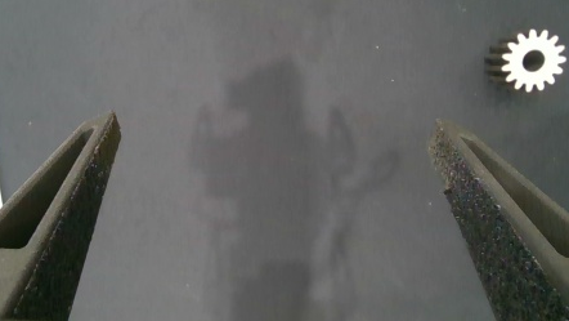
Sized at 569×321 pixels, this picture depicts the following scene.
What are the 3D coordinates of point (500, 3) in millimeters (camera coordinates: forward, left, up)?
(317, -156, 115)

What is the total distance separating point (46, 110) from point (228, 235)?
18.4cm

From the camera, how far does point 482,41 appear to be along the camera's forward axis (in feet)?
1.060

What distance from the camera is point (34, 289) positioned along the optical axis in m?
0.069

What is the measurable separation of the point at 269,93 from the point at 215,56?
2.03 inches

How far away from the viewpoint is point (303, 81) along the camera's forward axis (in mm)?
327

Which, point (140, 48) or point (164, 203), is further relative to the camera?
point (164, 203)

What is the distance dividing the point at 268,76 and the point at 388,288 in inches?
8.07

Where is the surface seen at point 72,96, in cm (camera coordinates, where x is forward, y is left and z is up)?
(32.3, 17.3, 5.3)

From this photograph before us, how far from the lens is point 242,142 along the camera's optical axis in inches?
13.28

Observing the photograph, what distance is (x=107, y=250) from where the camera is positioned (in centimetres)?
35.7

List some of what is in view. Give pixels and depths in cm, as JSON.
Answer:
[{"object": "gear", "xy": [533, 59], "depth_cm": 30.9}]

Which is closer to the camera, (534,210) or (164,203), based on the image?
(534,210)

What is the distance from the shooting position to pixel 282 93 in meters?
0.329

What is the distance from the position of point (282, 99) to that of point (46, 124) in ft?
0.645

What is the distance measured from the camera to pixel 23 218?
8.2 centimetres

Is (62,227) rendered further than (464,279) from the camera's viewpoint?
No

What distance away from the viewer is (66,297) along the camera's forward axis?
0.276 feet
